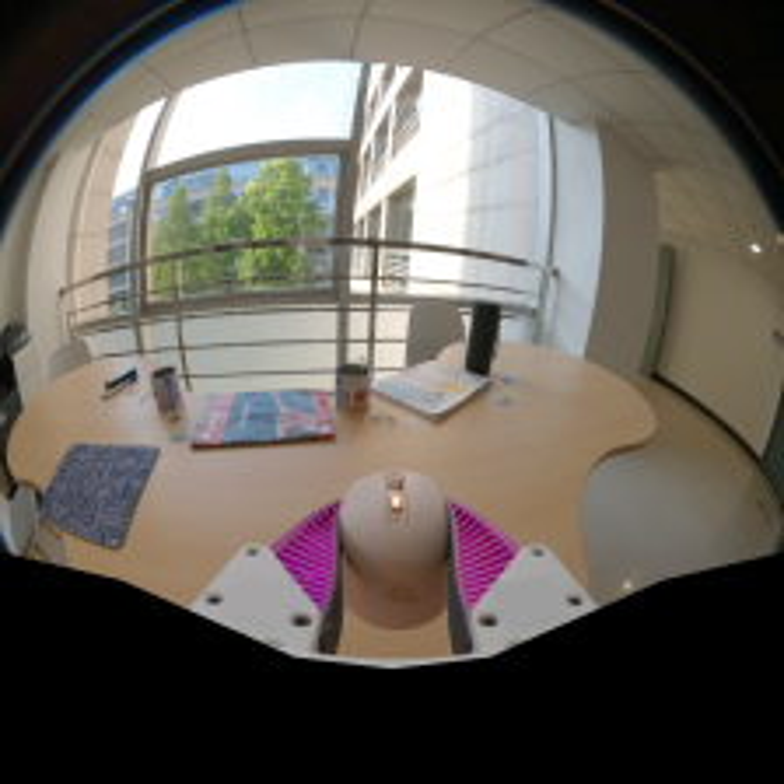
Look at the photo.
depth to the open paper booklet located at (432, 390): 0.74 m.
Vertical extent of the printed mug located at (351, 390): 0.08 m.
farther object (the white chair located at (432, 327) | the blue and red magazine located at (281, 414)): The white chair.
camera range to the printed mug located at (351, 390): 0.61 m.
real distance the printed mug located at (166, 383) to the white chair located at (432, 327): 1.30 m.
